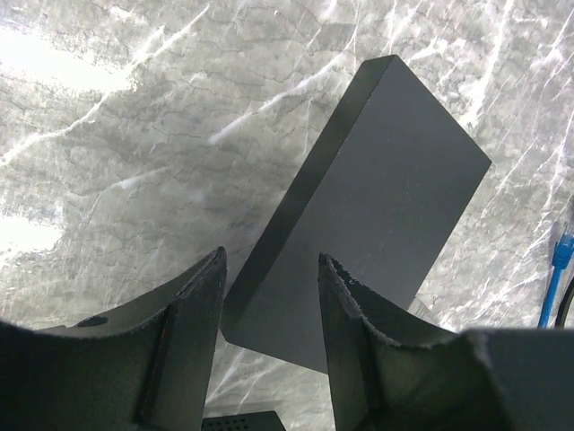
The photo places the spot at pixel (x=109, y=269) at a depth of 15.9 cm.
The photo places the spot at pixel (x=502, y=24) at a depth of 22.2 cm.
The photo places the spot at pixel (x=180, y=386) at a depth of 8.8 cm.
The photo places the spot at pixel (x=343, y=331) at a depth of 8.7 cm.
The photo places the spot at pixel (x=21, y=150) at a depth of 13.4 cm.
